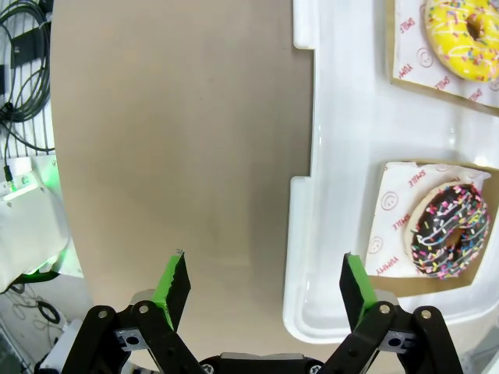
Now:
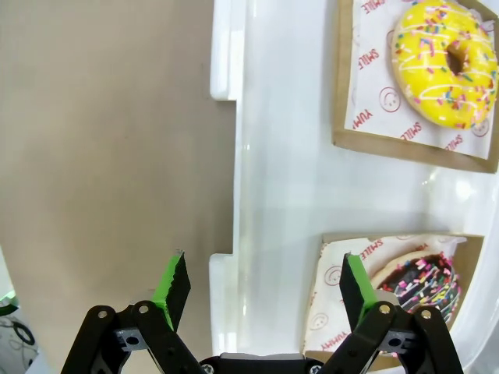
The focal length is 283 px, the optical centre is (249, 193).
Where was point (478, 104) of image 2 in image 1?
[492, 62]
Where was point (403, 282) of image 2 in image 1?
[445, 202]
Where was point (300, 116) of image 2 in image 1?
[360, 66]
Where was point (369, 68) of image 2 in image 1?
[408, 33]
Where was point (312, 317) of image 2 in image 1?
[370, 241]
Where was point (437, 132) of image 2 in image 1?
[461, 86]
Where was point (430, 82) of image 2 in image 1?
[456, 43]
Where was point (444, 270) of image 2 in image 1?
[476, 197]
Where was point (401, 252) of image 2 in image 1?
[440, 182]
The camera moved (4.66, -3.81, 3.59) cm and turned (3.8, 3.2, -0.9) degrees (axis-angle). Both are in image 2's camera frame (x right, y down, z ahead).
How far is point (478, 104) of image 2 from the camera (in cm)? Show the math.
Same point in image 1: (492, 62)
Lens distortion: too large to triangulate
Estimated depth ≈ 13.9 cm
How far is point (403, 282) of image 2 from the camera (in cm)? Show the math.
Same point in image 1: (445, 202)
Lens distortion: too large to triangulate
Estimated depth ≈ 17.1 cm
